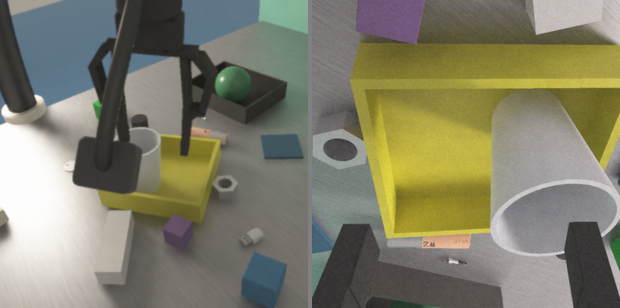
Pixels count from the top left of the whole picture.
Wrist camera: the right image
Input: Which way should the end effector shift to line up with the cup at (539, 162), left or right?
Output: right
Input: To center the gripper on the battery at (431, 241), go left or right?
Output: left
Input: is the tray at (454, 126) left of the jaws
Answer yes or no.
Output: Yes
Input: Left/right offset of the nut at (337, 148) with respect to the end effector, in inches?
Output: left: 3.7
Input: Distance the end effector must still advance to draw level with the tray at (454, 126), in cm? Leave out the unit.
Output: 12.2
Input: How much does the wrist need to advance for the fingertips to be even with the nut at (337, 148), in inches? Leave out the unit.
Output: 4.3
